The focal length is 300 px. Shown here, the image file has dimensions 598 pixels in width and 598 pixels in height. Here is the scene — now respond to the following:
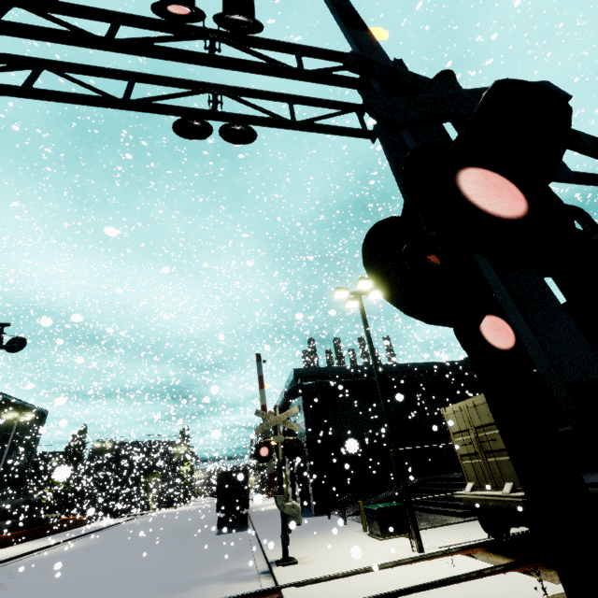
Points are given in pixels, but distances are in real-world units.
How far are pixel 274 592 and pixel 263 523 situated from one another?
15086 millimetres

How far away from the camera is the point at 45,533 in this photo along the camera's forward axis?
97.6ft

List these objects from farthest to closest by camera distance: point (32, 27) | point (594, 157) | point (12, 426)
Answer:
point (12, 426) → point (32, 27) → point (594, 157)

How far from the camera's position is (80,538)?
89.0 ft

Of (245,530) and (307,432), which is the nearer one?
(245,530)

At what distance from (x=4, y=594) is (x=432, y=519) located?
18.5 metres

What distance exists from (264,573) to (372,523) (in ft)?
16.1

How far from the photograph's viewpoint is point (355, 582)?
766cm

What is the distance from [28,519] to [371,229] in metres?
47.8

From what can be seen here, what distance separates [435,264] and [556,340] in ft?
1.99

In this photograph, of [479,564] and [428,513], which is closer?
[479,564]

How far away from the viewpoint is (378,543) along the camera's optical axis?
11336mm

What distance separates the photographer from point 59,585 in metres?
12.2

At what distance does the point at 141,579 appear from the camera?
37.7 ft

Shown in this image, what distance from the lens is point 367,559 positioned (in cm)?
952

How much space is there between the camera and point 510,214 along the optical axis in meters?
1.19

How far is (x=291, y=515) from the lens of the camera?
10.5 meters

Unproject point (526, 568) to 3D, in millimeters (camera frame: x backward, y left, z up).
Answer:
(-7215, -5490, -6505)

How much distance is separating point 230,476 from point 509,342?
24041mm

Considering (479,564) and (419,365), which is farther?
(419,365)

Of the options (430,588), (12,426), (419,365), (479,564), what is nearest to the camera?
(430,588)

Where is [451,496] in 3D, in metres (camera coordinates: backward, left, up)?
(-16.48, -8.42, -10.90)

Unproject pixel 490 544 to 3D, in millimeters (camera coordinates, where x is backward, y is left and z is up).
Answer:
(-9203, -5881, -7549)
